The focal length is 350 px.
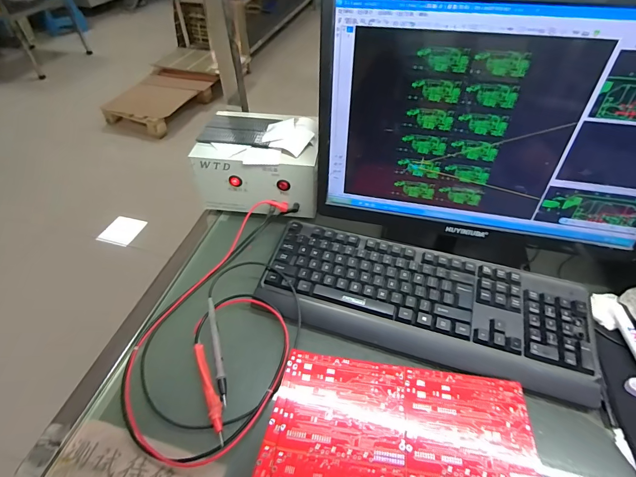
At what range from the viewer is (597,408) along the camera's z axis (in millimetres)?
401

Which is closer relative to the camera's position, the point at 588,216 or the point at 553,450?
the point at 553,450

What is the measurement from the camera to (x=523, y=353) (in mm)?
425

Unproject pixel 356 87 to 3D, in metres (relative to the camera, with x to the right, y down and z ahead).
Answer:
(0.099, -0.387, 0.886)

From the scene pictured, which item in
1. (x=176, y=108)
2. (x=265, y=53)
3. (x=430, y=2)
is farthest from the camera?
(x=265, y=53)

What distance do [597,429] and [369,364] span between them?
263mm

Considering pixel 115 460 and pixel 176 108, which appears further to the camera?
pixel 176 108

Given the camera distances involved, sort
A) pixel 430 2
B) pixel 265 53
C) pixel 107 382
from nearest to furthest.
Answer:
pixel 430 2, pixel 107 382, pixel 265 53

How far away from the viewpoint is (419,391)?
39.2 cm

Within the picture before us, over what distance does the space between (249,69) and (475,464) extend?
2.69 metres

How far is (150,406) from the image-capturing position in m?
0.40

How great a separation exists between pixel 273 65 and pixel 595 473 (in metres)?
2.81

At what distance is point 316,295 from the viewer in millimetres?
476

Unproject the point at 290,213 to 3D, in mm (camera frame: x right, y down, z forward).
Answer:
(-48, -43, 598)

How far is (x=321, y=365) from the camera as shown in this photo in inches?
16.25

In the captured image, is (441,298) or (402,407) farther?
(441,298)

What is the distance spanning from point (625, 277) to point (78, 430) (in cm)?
71.5

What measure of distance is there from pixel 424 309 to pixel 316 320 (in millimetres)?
144

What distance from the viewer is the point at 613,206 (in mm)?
431

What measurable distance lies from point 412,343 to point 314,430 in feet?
0.53

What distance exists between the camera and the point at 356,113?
921 mm

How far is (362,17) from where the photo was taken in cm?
37.3

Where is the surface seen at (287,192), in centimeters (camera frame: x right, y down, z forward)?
(-5.0, -7.5, 57.3)
